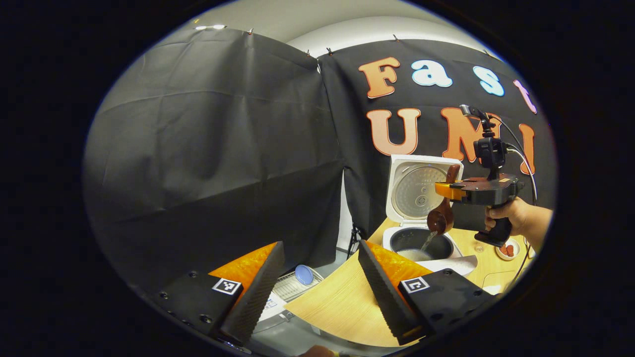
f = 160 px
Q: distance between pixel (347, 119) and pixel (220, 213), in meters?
about 0.976 meters
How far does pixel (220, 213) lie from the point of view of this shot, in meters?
about 0.449 meters
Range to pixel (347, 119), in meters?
about 1.003 meters
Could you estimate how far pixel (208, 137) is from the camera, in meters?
about 0.400 meters
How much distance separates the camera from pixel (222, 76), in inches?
about 15.7 inches
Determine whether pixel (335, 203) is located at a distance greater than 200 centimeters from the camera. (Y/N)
N
